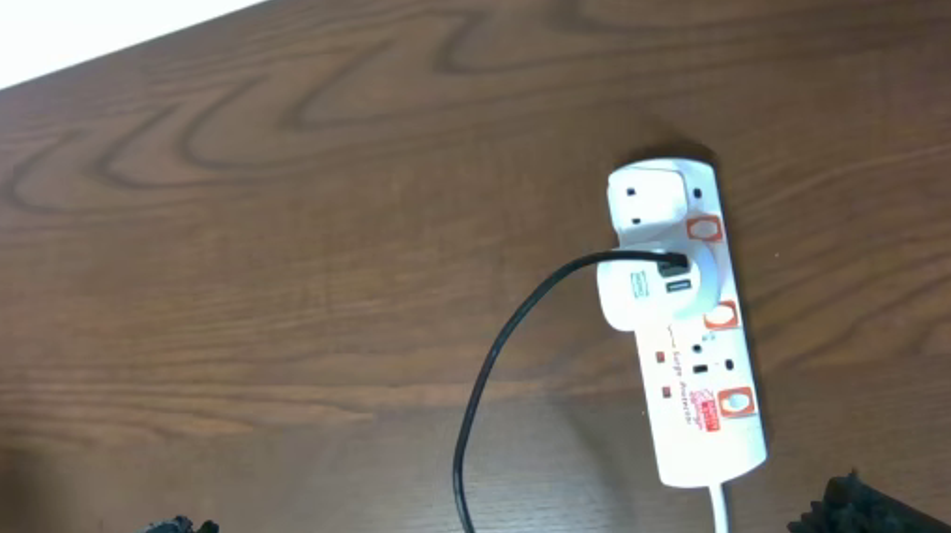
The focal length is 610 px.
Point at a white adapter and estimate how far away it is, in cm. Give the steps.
Pixel: (673, 303)
Endpoints: (643, 161), (706, 486)
Apparent size = √((706 - 643)² + (486 - 161)²) = 331 px
Physical size ≈ 20.7 cm
Depth = focal length × physical size / apparent size = 610 × 20.7 / 331 = 38.1 cm
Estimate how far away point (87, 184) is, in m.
0.546
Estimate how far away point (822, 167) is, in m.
0.386
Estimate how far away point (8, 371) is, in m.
0.563
